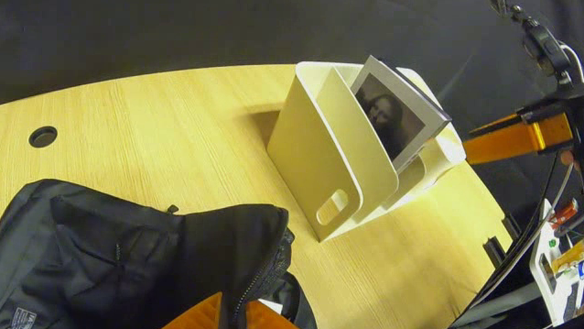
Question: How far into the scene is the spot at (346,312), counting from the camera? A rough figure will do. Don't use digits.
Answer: sixteen inches

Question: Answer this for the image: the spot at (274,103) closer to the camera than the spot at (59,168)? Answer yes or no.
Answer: no

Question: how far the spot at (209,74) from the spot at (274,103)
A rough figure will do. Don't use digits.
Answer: seven inches

